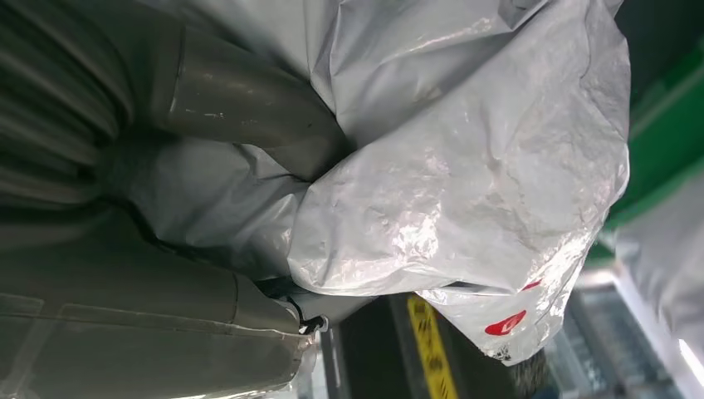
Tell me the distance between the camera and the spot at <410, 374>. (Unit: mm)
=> Approximately 305 millimeters
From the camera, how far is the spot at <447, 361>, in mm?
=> Approximately 315 millimeters
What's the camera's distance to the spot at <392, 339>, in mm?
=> Approximately 321 millimeters
